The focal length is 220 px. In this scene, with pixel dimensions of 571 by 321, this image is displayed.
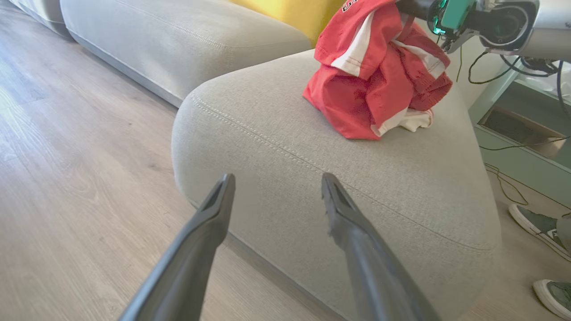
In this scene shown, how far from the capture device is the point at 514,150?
3.615 ft

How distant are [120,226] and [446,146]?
671 mm

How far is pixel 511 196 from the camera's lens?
0.98 meters

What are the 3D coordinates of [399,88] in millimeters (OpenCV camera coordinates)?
(154, -88, 286)

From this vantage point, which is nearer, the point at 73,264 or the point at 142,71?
the point at 73,264

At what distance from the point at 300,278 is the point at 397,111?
11.84 inches

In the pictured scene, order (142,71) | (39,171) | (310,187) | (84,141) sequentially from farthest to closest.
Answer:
(142,71) > (84,141) > (39,171) > (310,187)

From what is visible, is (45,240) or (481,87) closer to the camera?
(45,240)

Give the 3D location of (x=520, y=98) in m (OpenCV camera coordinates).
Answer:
(1.204, -0.283, 1.036)

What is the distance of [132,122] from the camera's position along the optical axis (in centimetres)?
76.3

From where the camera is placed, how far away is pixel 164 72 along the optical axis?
0.72 meters

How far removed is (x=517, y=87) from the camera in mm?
1029

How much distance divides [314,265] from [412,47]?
332mm

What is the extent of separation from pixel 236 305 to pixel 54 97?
0.99 metres

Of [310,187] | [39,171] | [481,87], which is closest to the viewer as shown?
[310,187]

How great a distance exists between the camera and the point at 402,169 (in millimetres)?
285

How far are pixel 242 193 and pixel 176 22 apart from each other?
60.9cm

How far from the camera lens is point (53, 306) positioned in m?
0.35

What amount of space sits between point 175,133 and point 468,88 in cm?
139.2

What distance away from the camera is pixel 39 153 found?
22.95 inches

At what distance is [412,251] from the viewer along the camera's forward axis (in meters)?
0.25

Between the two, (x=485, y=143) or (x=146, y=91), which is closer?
(x=146, y=91)

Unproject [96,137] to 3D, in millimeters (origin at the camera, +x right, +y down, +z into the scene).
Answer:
(-592, -54, 674)
